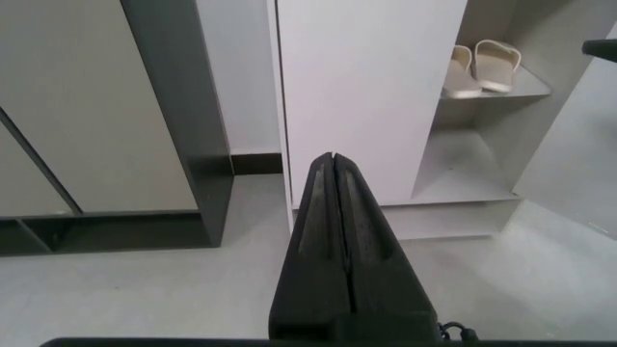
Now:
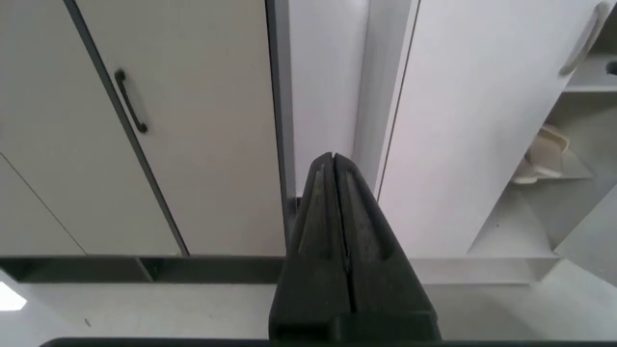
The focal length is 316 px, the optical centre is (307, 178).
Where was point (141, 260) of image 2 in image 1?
[25, 223]
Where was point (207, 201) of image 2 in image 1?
[77, 137]
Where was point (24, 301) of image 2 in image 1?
out of view
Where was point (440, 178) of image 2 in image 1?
[354, 90]
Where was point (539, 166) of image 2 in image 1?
[485, 80]
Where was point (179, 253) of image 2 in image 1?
[69, 212]
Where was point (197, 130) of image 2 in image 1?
[20, 25]
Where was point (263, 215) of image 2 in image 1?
[152, 154]
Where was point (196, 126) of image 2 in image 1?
[16, 18]
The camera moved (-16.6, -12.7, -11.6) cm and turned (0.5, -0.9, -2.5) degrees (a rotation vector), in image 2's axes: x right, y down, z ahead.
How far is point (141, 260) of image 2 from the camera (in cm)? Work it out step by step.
In image 1: (25, 223)
Lens distortion: small
With the camera's turn undone = (25, 223) rotated by (-0.5, 0.9, 2.5) degrees = (32, 213)
Shift in x = 32 - 141 = -109 px
Pixels from centre = 32 - 307 = -275 px
Depth = (focal length * move right - pixels from centre * move ahead) / shift = (316 * (-16.6) - (-275) * (-11.6)) / (-109) = (-5245.6 - 3190) / (-109) = -8435.6 / (-109) = 77.4 cm
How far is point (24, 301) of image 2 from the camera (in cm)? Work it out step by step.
In image 1: out of view, so can't triangulate
Depth: about 81.2 cm
